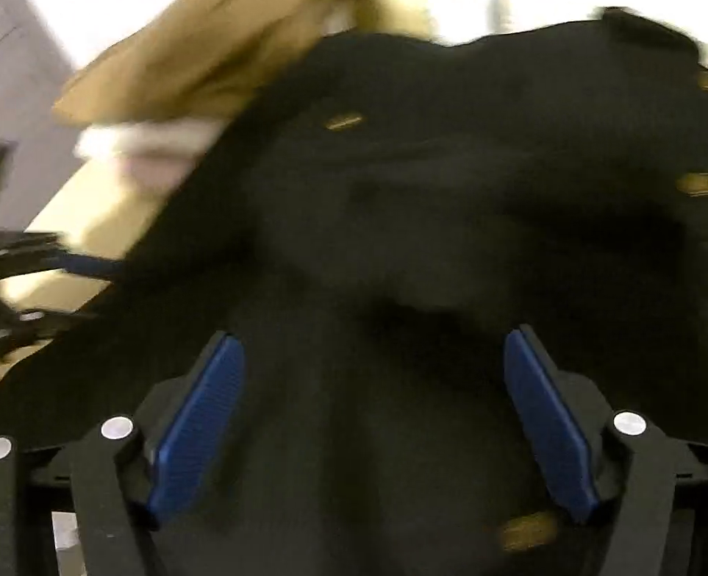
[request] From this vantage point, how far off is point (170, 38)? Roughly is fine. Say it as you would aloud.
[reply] thirty-four centimetres
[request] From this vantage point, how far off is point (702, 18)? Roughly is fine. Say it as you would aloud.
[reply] twenty-one centimetres
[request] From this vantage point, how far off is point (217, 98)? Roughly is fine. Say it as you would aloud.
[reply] thirty-three centimetres
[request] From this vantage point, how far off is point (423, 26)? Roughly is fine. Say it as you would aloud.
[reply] thirty-seven centimetres
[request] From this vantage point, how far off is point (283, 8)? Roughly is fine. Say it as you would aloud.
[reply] thirty centimetres
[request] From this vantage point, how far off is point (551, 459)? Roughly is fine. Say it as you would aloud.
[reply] eight centimetres
